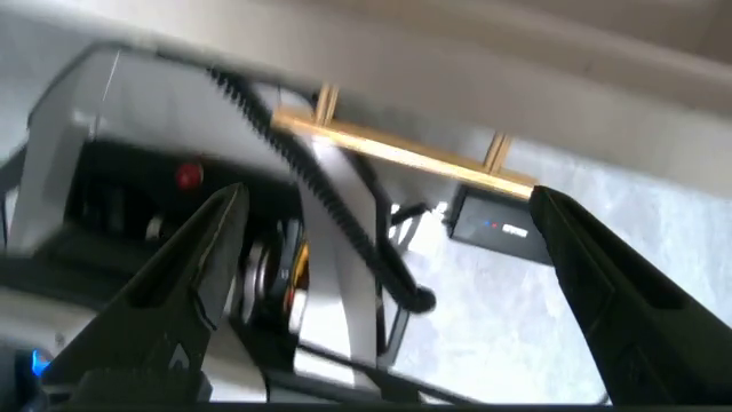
shallower of point (548, 373) and point (137, 183) = point (137, 183)
proximity winner point (90, 309) vs point (325, 288) = point (90, 309)
sensor-to-point (404, 228) distance (inches) = 29.6
measured distance point (548, 373) to point (108, 69) (inches) = 39.2
nearer item, point (108, 69) vs point (77, 322) = point (77, 322)
3D distance between point (90, 309) and point (137, 183) (inches) = 9.9
